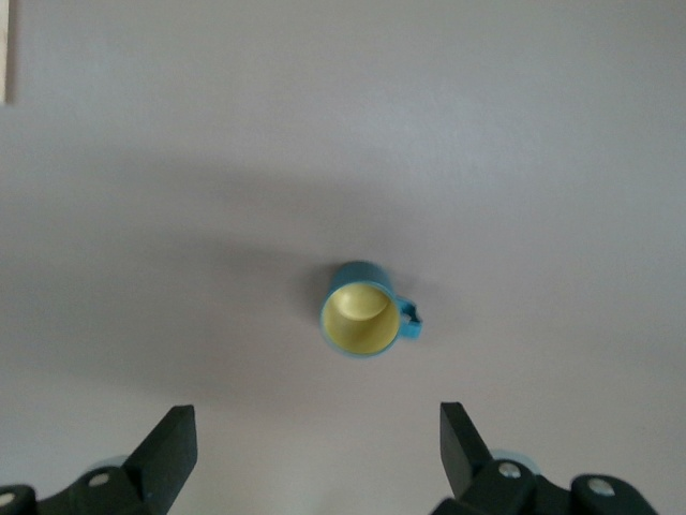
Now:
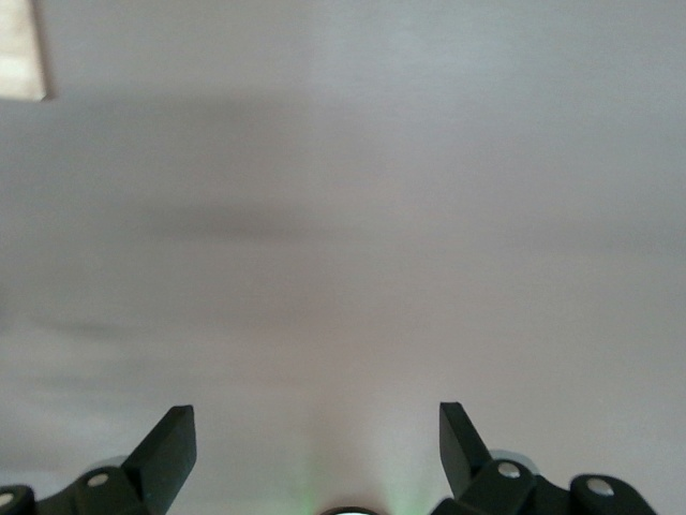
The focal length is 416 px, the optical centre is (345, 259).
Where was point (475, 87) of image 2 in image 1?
[376, 145]
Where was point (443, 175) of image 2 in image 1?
[342, 220]
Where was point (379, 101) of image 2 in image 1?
[290, 143]
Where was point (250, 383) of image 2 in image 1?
[136, 396]
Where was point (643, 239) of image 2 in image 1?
[535, 317]
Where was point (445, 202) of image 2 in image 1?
[342, 246]
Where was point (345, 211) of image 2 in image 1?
[248, 239]
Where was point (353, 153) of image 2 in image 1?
[261, 186]
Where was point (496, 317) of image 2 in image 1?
[387, 371]
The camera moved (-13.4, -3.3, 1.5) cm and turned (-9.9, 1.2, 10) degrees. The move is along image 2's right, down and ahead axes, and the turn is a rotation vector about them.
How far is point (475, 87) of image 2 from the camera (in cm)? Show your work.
Match in image 1: (376, 145)
Lens distortion: small
Without the rotation = (376, 145) rotated by (9.9, -1.2, -10) degrees = (341, 60)
Shift in x = 341 - 475 = -134 px
Pixels from centre = 341 - 345 = -4 px
Depth = (focal length * move right - pixels from centre * move ahead) / shift = (416 * (-13.4) - (-4) * 1.5) / (-134) = (-5574.4 - (-6)) / (-134) = -5568.4 / (-134) = 41.6 cm
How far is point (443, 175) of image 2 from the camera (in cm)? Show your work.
Match in image 1: (342, 220)
Lens distortion: small
Without the rotation = (342, 220) rotated by (9.9, -1.2, -10) degrees = (320, 148)
Shift in x = 320 - 443 = -123 px
Pixels from centre = 320 - 345 = -25 px
Depth = (focal length * move right - pixels from centre * move ahead) / shift = (416 * (-13.4) - (-25) * 1.5) / (-123) = (-5574.4 - (-37.5)) / (-123) = -5536.9 / (-123) = 45.0 cm
